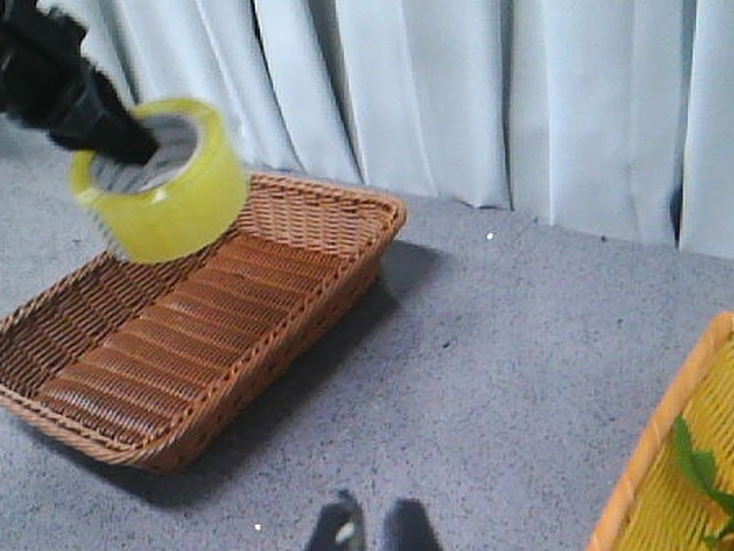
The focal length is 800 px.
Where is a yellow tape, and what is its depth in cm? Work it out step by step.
Location: (165, 209)
Endpoints: (102, 225), (226, 138)
Apparent size = sqrt((226 - 102)^2 + (225 - 138)^2) = 151 px
Real size: about 10.0 cm
Distance = focal length * real size / apparent size = 800 * 10.0 / 151 = 53.0 cm
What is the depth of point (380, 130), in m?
0.816
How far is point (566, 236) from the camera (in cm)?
73.6
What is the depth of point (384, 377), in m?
0.634
